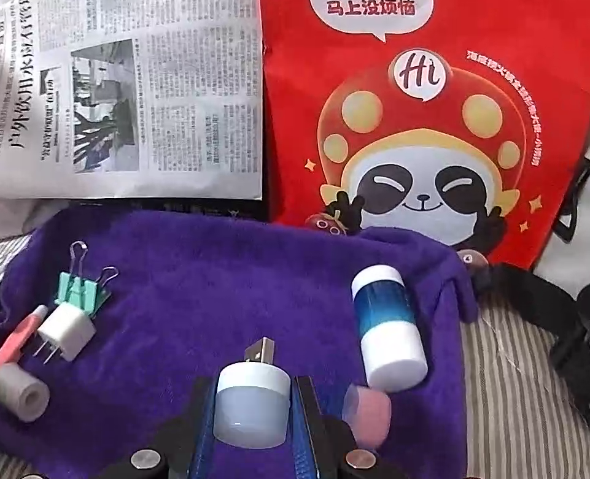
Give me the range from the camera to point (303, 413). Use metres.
0.091

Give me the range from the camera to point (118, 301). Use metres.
0.261

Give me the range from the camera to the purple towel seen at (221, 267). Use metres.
0.287

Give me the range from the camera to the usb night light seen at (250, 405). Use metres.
0.101

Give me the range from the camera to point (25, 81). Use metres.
0.245

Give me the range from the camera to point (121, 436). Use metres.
0.178

